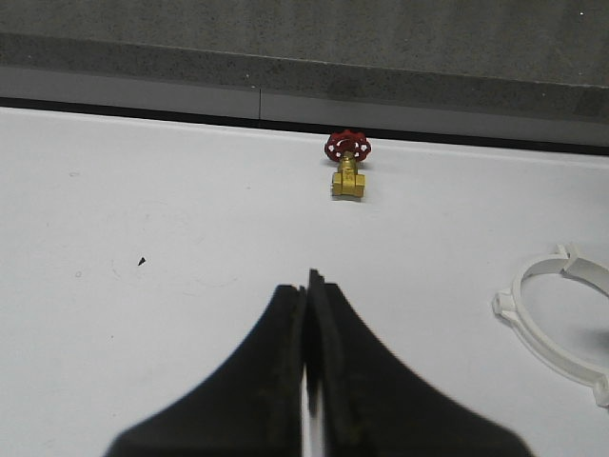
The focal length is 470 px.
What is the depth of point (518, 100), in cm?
54.7
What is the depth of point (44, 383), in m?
0.331
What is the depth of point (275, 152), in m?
0.556
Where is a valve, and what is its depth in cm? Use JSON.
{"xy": [347, 148], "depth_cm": 52.6}
